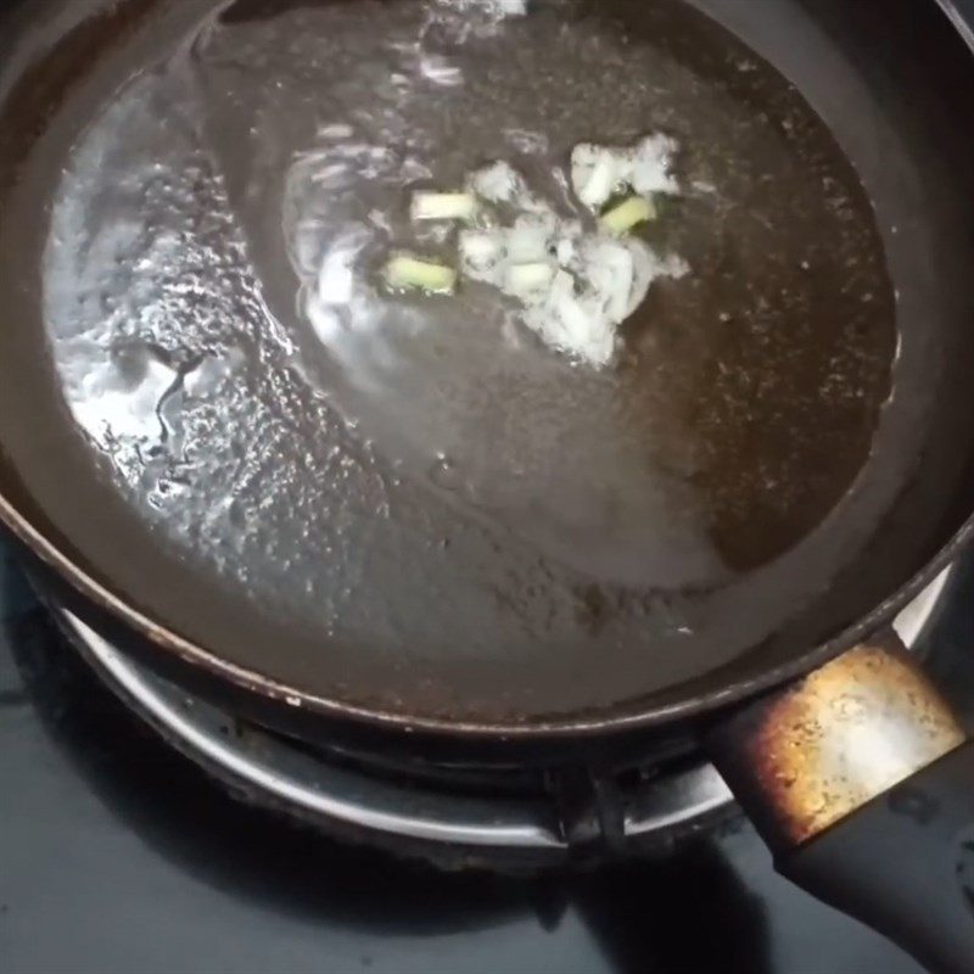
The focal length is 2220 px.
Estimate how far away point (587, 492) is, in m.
0.502
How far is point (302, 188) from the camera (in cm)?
53.5
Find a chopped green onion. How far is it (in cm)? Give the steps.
Pixel: (419, 275)
Endpoints: (385, 268), (455, 283)
Span in the image = √((455 - 385)² + (283 - 268)²) = 72 px
Actual span ≈ 1.7 cm
Depth = focal length · actual span / span in the image = 2220 · 1.7 / 72 = 52.4 cm
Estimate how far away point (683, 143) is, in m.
0.556
